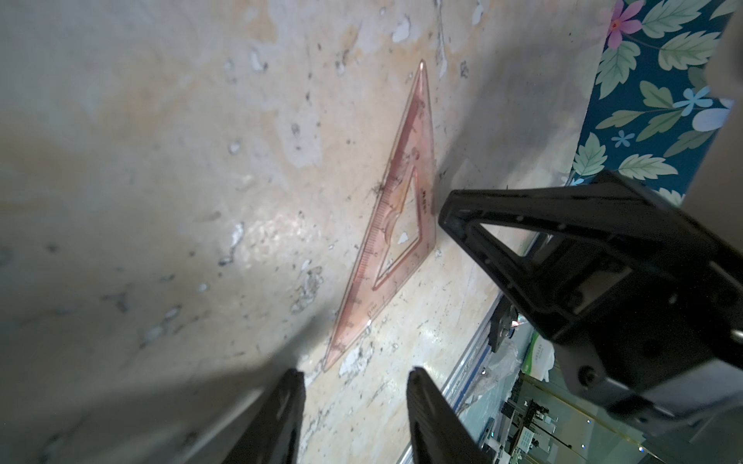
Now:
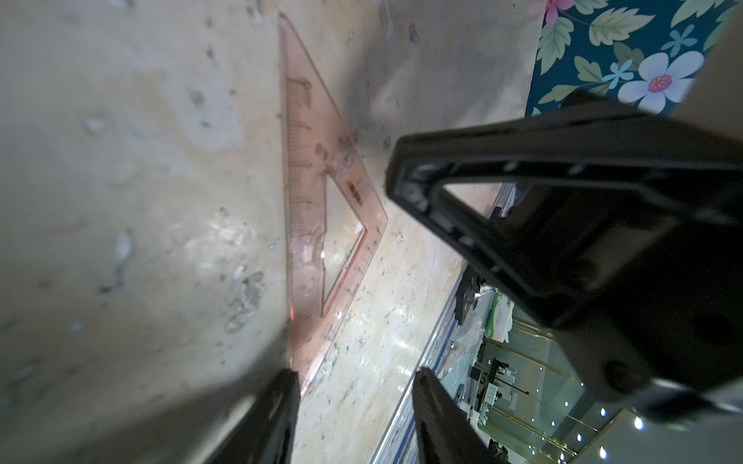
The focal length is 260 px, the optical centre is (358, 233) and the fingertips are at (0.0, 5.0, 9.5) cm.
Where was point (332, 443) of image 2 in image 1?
[359, 438]
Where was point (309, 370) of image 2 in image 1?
[346, 361]
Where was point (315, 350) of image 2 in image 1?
[352, 342]
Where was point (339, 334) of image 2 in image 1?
[375, 334]
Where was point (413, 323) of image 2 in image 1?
[444, 339]
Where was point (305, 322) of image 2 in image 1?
[349, 316]
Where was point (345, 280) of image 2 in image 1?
[386, 285]
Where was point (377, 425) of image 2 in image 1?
[401, 435]
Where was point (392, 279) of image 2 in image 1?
[427, 292]
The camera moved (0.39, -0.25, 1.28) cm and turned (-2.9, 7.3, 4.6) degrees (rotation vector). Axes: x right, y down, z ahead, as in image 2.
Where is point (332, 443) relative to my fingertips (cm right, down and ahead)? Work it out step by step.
In image 1: (359, 438)
Lens distortion: small
Corrected for the turn = (359, 438) rotated by (2.9, -7.3, -4.6) degrees = (342, 419)
Parallax in y = 419 - 443 = -24 px
Pixels from centre = 419 - 233 = 186 px
Depth = (focal length × move down - pixels from centre × move ahead) / parallax = (260 × (-0.25) - 186 × 1.28) / (-24) = (-65 - 238.08) / (-24) = -303.08 / (-24) = 12.6 cm
Right of the camera ≈ -1.3 cm
Down from the camera ≈ 9.6 cm
Offset = (right, down, depth) - fingertips = (-1.3, 9.6, 12.6) - (0.0, 5.0, 9.5) = (-1.3, 4.6, 3.1) cm
Between the fingers? no
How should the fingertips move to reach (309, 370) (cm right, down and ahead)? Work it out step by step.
In image 1: (346, 361)
Lens distortion: small
Corrected for the turn = (346, 361) rotated by (2.9, -7.3, -4.6) degrees = (323, 348)
Parallax in y = 348 - 370 = -22 px
Pixels from centre = 348 - 233 = 115 px
Depth = (focal length × move down - pixels from centre × move ahead) / parallax = (260 × (-0.25) - 115 × 1.28) / (-22) = (-65 - 147.2) / (-22) = -212.2 / (-22) = 9.6 cm
Right of the camera ≈ -1.8 cm
Down from the camera ≈ 4.7 cm
Offset = (right, down, depth) - fingertips = (-1.8, 4.7, 9.6) - (0.0, 5.0, 9.5) = (-1.8, -0.3, 0.1) cm
Between the fingers? yes
